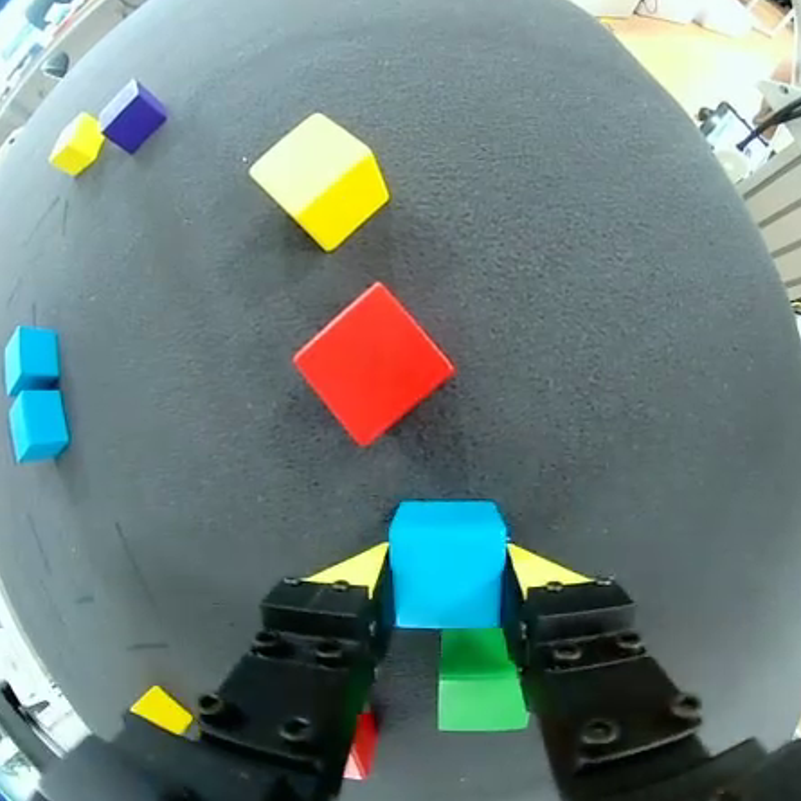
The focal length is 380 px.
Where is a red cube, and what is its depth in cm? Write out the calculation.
Position in the image: (373, 362)
Opposite edges: (324, 403), (420, 324)
Size in pixels = √((420 − 324)² + (403 − 324)²) = 124 px
Real size ≈ 3.0 cm
Depth = focal length × real size ÷ size in pixels = 380 × 3.0 ÷ 124 = 9.2 cm
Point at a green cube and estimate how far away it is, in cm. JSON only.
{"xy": [483, 679], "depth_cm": 9.0}
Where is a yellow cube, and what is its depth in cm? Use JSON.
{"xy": [319, 179], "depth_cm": 8.8}
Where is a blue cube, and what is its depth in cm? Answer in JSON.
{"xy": [447, 560], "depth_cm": 9.5}
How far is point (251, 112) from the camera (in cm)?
12.0
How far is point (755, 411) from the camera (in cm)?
11.5
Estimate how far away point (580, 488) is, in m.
0.12
